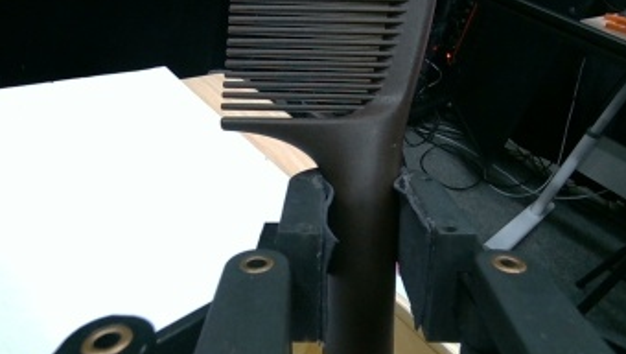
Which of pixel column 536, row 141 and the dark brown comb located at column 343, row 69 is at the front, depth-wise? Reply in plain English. Of pixel column 536, row 141 and the dark brown comb located at column 343, row 69, the camera is closer to the dark brown comb located at column 343, row 69.
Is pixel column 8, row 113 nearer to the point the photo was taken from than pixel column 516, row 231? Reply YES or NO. YES
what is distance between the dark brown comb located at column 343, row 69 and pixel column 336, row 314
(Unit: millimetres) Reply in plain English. Measured point to point, the dark brown comb located at column 343, row 69 and pixel column 336, row 314 are 57 mm apart.
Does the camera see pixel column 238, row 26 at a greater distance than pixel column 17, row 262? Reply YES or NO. NO
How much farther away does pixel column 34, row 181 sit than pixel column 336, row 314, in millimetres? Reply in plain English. Along the depth axis, pixel column 34, row 181 lies beyond pixel column 336, row 314 by 210 mm.
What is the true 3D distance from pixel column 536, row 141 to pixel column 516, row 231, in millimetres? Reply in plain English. From pixel column 536, row 141 to pixel column 516, row 231 it is 454 mm.
